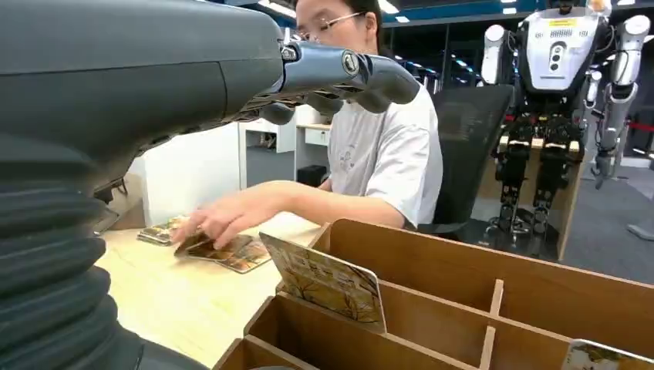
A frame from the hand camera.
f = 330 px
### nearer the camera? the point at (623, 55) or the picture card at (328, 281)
Looks like the picture card at (328, 281).

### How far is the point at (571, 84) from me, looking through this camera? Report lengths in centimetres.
It's roughly 153.2 cm from the lens.

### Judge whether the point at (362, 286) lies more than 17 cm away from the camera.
no

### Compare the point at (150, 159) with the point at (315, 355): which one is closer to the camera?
The point at (315, 355) is in front.

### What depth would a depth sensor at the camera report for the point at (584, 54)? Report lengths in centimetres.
Roughly 147.4 cm from the viewpoint.

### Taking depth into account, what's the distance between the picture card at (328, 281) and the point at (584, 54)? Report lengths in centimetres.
I'd say 187.1 cm.

